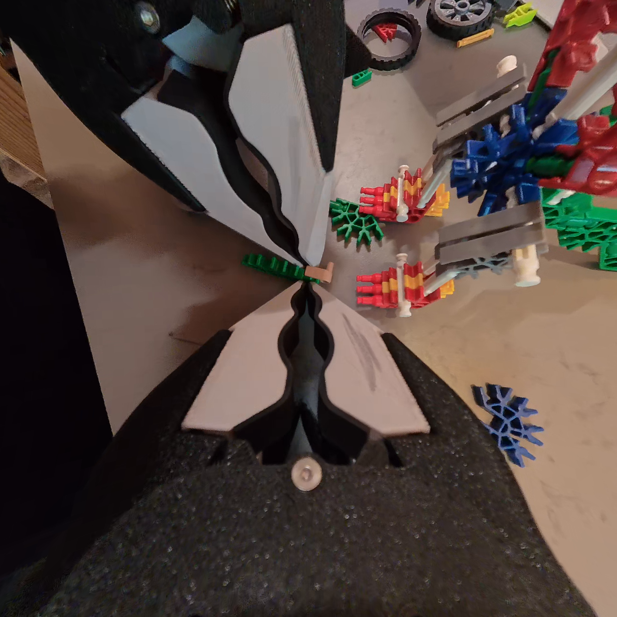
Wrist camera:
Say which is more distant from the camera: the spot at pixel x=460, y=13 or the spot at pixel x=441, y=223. the spot at pixel x=460, y=13
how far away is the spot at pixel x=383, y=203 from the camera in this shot approx. 5.9 inches
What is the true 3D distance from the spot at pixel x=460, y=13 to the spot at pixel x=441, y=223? approx. 6.5 inches
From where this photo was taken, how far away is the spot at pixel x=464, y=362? approx. 5.5 inches
